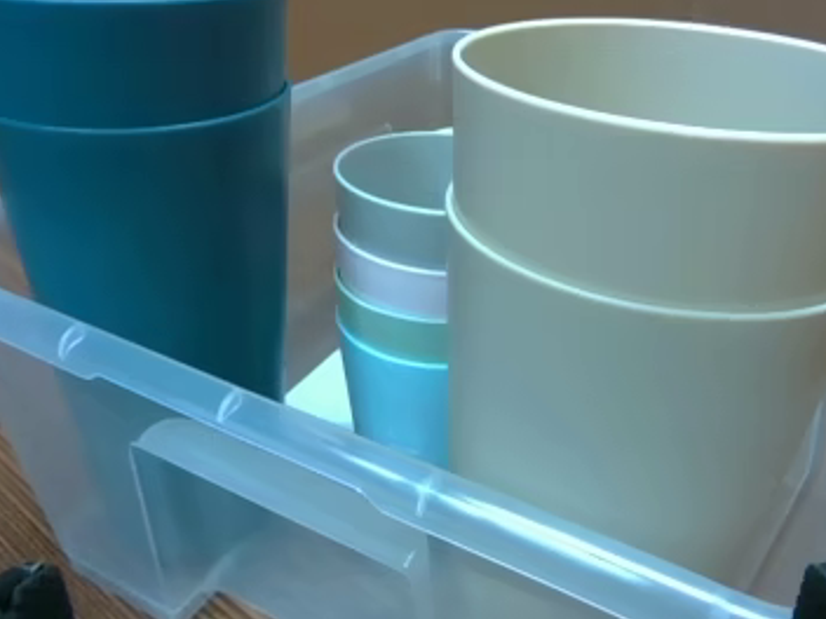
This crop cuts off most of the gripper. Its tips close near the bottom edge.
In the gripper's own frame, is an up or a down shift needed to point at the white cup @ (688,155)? Up.
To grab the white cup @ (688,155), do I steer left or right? Right.
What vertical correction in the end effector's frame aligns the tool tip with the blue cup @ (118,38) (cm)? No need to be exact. 6 centimetres up.
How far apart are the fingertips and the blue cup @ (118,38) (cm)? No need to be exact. About 15 centimetres.
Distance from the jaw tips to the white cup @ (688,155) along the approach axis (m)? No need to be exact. About 0.05 metres.
